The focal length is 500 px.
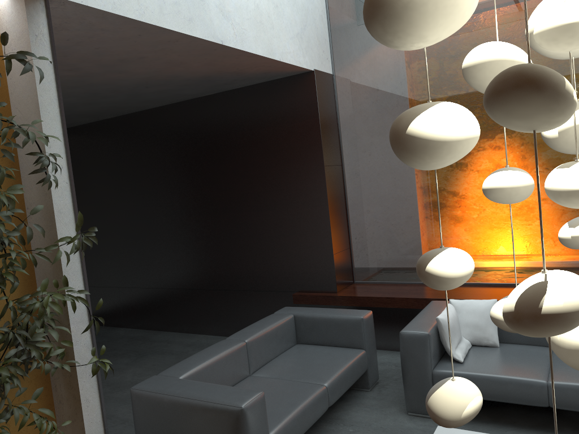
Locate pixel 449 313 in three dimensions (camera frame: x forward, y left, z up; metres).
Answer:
(3.88, -1.24, -0.75)

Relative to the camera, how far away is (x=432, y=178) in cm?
526

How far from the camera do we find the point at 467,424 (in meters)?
3.60

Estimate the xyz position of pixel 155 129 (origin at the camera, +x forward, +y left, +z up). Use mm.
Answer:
(6532, 1749, 1145)

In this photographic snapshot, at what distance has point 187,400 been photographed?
117 inches

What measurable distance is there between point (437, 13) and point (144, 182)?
6487 mm

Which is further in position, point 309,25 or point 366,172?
point 366,172

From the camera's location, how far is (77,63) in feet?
13.3

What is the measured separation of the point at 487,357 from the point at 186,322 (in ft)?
13.4

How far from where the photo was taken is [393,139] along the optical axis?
69cm

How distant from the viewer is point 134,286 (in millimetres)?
7084

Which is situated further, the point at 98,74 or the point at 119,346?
the point at 119,346

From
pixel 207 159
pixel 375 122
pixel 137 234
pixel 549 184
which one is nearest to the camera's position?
pixel 549 184

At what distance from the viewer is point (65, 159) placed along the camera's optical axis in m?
2.72

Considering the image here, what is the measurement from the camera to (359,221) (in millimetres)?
5745

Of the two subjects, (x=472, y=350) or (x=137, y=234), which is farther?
(x=137, y=234)

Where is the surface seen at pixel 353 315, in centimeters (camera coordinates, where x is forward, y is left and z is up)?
(432, -55, -85)

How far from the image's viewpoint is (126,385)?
5.05 metres

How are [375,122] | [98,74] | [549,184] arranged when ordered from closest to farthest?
[549,184]
[98,74]
[375,122]

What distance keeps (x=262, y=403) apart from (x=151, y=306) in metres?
4.43

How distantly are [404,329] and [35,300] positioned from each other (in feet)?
8.34

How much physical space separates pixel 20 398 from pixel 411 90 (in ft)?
14.4

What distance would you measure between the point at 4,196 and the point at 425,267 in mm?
2162
